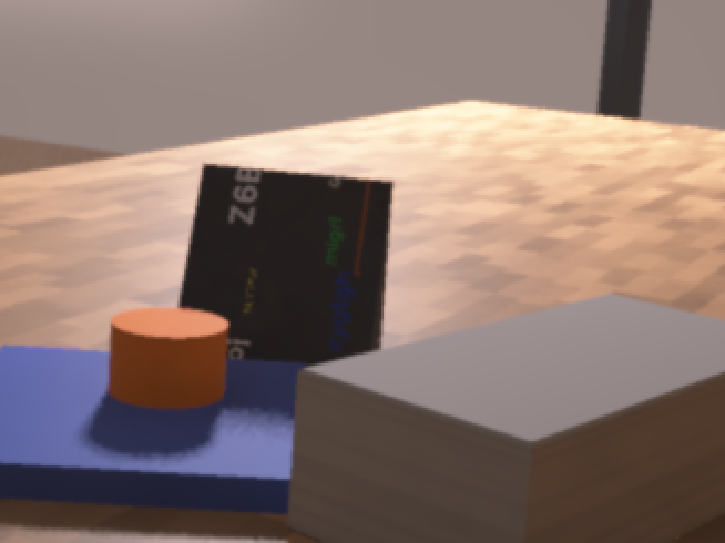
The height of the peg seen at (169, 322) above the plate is 2 cm.
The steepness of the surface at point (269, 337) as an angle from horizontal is 63°.
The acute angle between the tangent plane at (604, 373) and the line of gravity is 90°.
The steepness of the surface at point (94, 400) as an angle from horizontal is 0°.
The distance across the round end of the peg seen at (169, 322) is 3 cm.
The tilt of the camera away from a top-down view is 78°.
